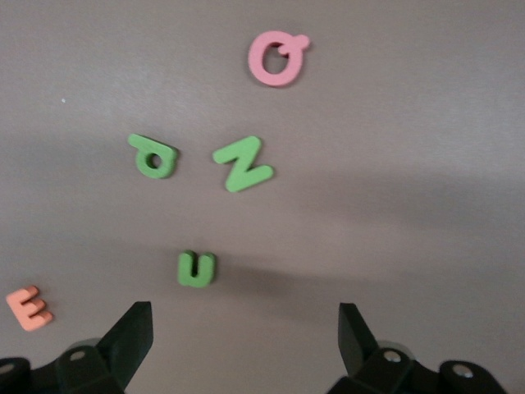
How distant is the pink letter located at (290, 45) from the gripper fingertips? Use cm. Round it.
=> 16 cm from the fingertips.
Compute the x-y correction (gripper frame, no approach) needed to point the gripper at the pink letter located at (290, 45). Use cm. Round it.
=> It's 3 cm right and 15 cm up in the gripper's frame.
